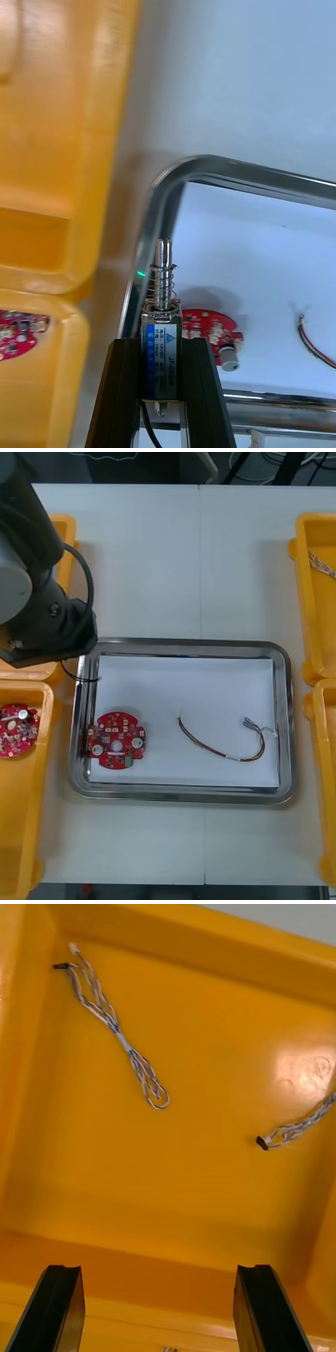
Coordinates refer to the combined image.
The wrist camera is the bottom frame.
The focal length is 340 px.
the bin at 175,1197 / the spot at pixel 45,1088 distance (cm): 15
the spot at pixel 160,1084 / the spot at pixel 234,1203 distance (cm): 13
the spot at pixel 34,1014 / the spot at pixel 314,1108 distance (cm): 26
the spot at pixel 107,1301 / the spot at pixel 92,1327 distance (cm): 2
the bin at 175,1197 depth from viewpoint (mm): 318
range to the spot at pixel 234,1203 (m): 0.33
